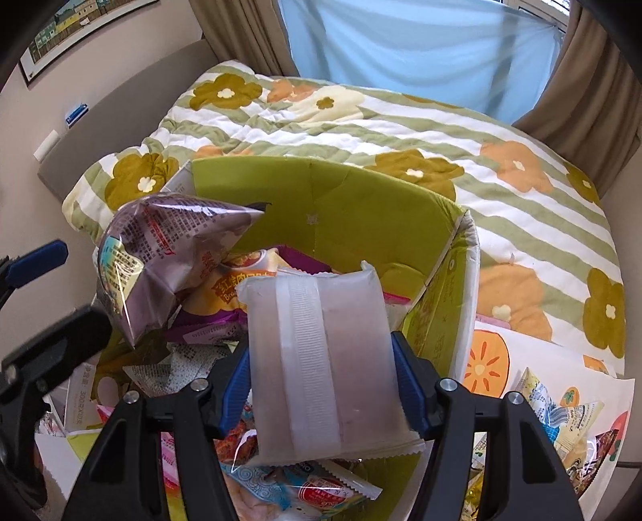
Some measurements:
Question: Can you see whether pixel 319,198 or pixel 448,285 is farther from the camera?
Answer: pixel 319,198

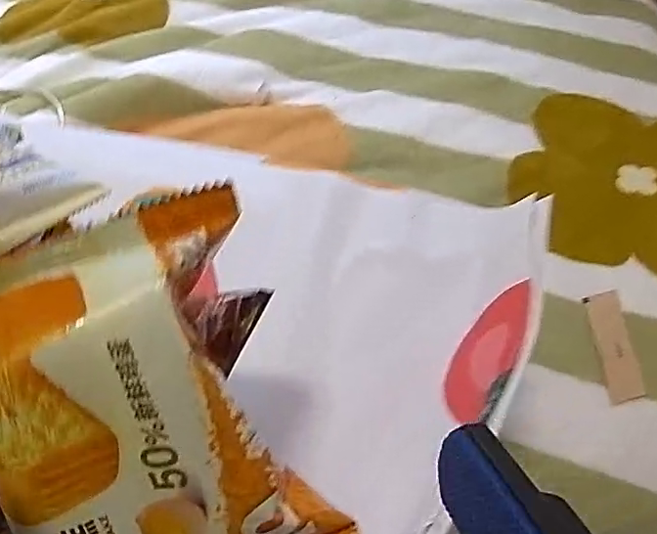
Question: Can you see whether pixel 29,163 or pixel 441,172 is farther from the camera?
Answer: pixel 441,172

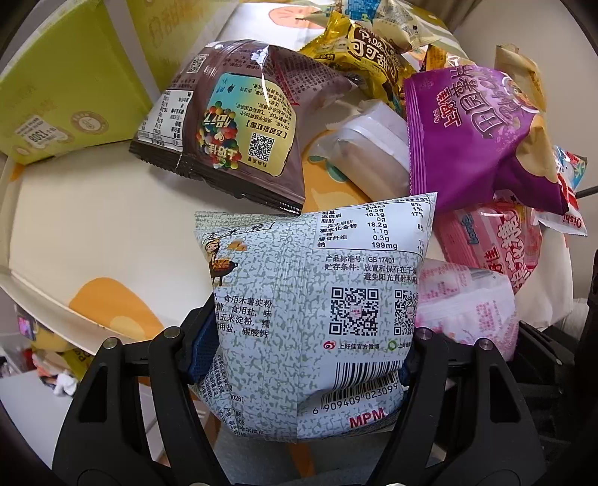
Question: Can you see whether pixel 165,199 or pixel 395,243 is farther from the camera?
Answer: pixel 165,199

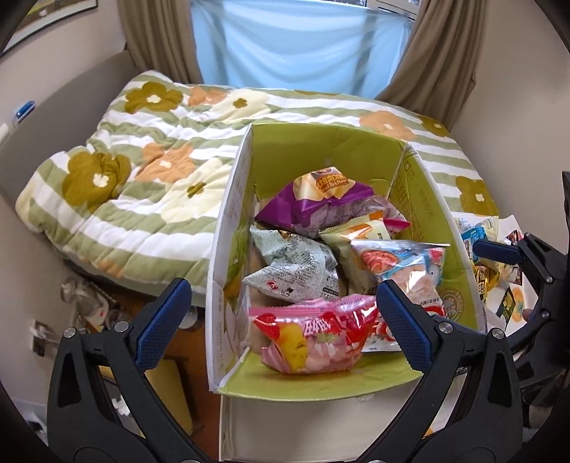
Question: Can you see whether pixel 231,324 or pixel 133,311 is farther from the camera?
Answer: pixel 133,311

